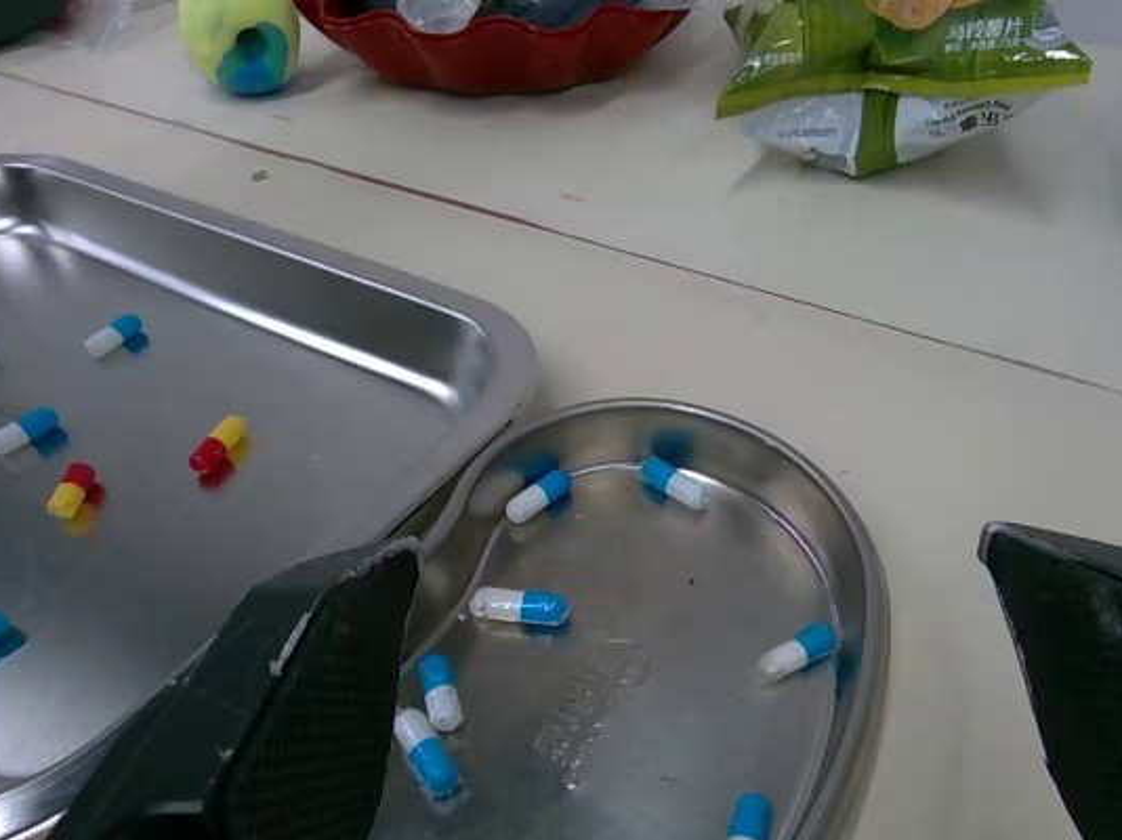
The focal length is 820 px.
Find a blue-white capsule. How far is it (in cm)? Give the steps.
Location: (816, 641)
Edges: (759, 670), (834, 632)
Apparent span = √((834 − 759)² + (670 − 632)²) = 84 px
True span ≈ 2.0 cm
Distance = focal length × true span / apparent span = 820 × 2.0 / 84 = 19.5 cm
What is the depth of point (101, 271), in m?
0.327
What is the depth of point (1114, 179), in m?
0.382
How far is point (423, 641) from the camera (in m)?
0.197
